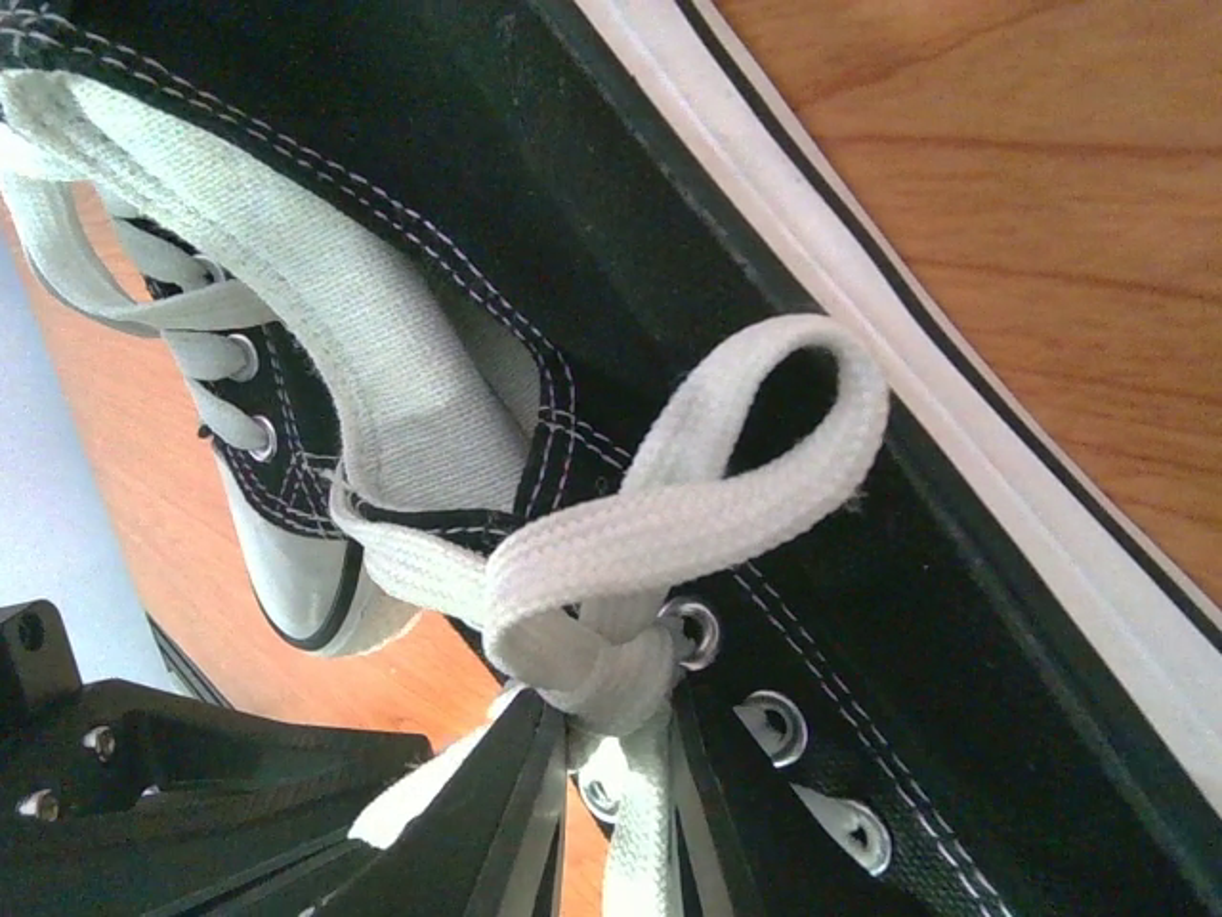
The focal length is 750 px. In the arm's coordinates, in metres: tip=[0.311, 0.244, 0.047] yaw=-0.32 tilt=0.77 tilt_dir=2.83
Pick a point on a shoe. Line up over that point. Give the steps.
Shoe: at (957, 650)
Where the gripper would land: (620, 722)
Offset right in the picture ≈ 0.032 m
Offset up in the picture ≈ 0.023 m
Picture right, in the arm's axes = (cos(yaw), sin(yaw)) = (cos(-0.32), sin(-0.32)) = (0.949, -0.315)
Picture up, in the arm's axes = (-sin(yaw), cos(yaw)) = (0.315, 0.949)
Move = offset right × picture right + offset up × picture up = 0.032 × (0.949, -0.315) + 0.023 × (0.315, 0.949) = (0.038, 0.012) m
Target = tip + move = (0.311, 0.244) + (0.038, 0.012) = (0.349, 0.256) m
Length of the move = √(0.038² + 0.012²) = 0.040 m
Already lined up (within 0.02 m)? 0.040 ≥ 0.02, so no
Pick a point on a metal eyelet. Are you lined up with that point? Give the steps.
Metal eyelet: at (701, 629)
Where the gripper would land: (620, 722)
Offset right in the picture ≈ 0.004 m
Offset up in the picture ≈ 0.011 m
Picture right, in the arm's axes = (cos(yaw), sin(yaw)) = (cos(-0.32), sin(-0.32)) = (0.949, -0.315)
Picture up, in the arm's axes = (-sin(yaw), cos(yaw)) = (0.315, 0.949)
Move = offset right × picture right + offset up × picture up = 0.004 × (0.949, -0.315) + 0.011 × (0.315, 0.949) = (0.007, 0.009) m
Target = tip + move = (0.311, 0.244) + (0.007, 0.009) = (0.318, 0.253) m
Length of the move = √(0.007² + 0.009²) = 0.011 m
Lined up (within 0.02 m)? 0.011 < 0.02, so yes
